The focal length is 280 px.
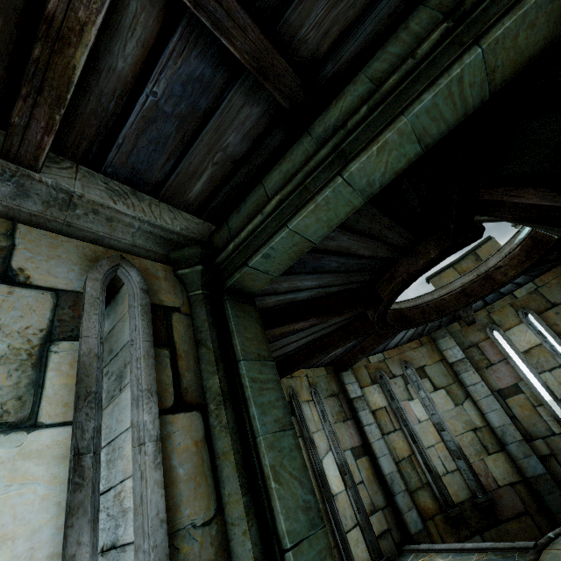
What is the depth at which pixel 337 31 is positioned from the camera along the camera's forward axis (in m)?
1.89

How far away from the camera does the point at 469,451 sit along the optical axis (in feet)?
24.3

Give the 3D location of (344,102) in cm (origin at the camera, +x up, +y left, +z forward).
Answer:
(121, -44, 190)

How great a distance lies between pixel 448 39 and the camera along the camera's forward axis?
1.51 meters

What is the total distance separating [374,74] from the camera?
179 cm

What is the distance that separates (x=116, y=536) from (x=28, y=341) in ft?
3.33

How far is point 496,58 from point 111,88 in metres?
2.26

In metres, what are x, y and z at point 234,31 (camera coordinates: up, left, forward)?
(1.38, 0.25, 1.55)

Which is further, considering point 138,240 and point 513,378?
point 513,378

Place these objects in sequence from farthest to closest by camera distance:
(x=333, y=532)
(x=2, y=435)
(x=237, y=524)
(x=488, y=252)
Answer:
(x=488, y=252), (x=333, y=532), (x=237, y=524), (x=2, y=435)

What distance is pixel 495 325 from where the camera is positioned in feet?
26.9

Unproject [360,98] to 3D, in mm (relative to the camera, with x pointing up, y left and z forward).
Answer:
(1180, -520, 1820)

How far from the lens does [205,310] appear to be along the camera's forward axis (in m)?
2.21

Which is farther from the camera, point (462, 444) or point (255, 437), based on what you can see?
point (462, 444)

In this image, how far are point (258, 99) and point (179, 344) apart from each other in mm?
1873

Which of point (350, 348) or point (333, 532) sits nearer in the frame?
point (333, 532)

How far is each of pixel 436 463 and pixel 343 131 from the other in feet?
28.7

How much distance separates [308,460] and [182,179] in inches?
231

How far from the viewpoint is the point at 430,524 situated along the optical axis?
21.4 feet

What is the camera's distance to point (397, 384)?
843cm

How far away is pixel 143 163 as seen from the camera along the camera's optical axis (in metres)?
2.18

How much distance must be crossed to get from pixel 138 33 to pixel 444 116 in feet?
6.18

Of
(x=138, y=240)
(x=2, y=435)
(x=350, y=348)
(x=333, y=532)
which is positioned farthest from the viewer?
(x=350, y=348)
